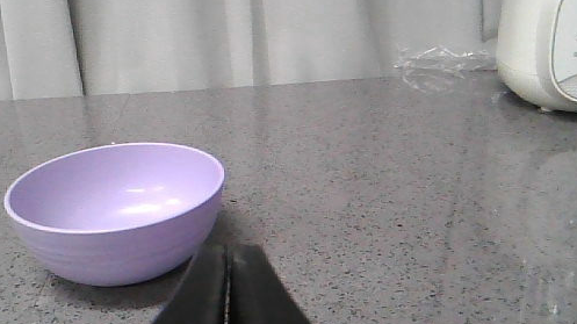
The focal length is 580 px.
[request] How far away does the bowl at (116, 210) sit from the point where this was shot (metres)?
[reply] 0.406
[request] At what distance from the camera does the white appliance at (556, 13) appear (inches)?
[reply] 21.6
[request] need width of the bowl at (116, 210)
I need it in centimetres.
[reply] 11.5
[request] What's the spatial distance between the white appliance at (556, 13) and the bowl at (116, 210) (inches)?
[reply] 17.6
